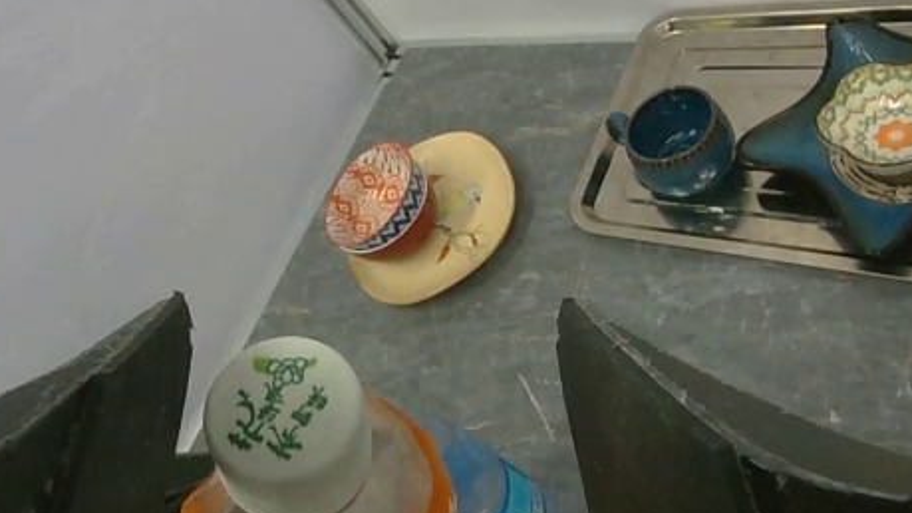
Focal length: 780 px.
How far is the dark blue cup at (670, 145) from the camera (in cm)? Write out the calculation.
True size: about 8.2 cm
Opposite edges: (632, 165), (726, 118)
Apparent size = sqrt((726 - 632)^2 + (165 - 118)^2) = 105 px
Depth = focal length * true size / apparent size = 780 * 8.2 / 105 = 60.9 cm
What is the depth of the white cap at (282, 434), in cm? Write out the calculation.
True size: about 2.9 cm
Opposite edges: (217, 464), (364, 398)
Apparent size = sqrt((364 - 217)^2 + (464 - 398)^2) = 161 px
Depth = focal length * true size / apparent size = 780 * 2.9 / 161 = 14.0 cm
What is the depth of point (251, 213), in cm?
96.0
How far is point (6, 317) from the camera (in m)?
0.761
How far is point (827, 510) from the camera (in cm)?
6.0
